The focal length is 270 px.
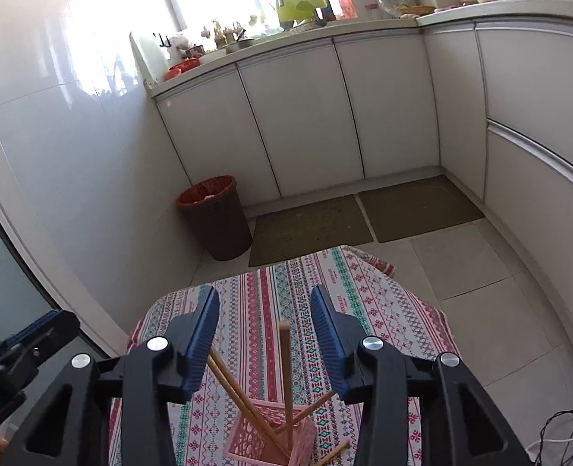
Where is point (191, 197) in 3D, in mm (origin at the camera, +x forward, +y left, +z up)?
(1095, 411, 153)

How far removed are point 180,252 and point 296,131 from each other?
27.20 inches

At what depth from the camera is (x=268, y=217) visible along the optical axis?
4.296ft

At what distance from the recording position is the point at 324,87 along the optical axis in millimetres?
942

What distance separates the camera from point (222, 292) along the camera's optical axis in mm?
552

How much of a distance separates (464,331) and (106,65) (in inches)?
55.33

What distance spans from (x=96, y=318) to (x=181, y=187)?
0.778m

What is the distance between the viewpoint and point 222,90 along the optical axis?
0.950 meters

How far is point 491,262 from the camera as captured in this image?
2.249 feet

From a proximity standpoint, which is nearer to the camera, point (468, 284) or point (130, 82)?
point (468, 284)

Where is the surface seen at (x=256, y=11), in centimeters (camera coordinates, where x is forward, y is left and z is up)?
(117.5, 14.9, 132.4)

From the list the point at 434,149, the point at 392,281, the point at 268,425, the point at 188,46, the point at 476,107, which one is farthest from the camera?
the point at 188,46

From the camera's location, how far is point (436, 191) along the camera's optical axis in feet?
3.530

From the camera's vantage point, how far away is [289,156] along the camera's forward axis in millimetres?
1124

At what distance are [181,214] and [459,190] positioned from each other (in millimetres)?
1253

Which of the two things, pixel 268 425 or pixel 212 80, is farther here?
pixel 212 80

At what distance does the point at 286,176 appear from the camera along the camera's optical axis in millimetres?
1184
